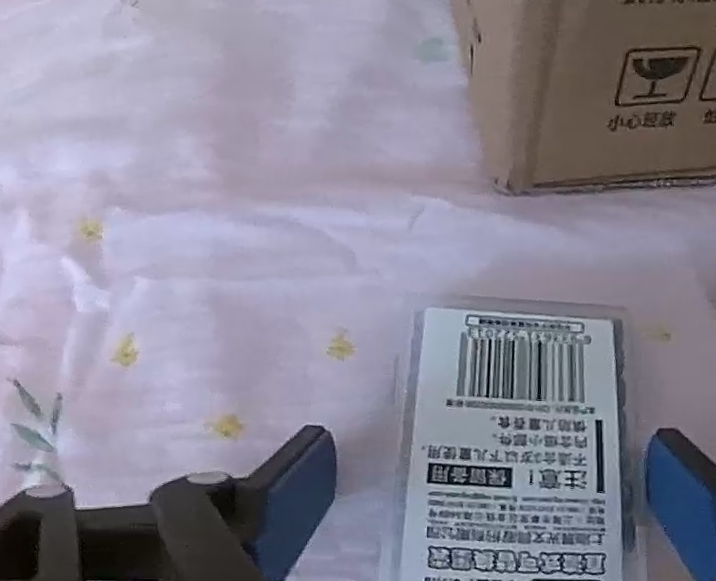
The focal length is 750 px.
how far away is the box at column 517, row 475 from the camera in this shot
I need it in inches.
5.9 in

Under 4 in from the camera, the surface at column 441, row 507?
No

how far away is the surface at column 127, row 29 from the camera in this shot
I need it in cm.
25.4 cm

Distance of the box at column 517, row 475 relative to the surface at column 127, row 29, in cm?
20.7 cm

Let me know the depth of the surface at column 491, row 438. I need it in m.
0.155 m

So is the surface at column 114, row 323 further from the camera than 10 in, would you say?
No

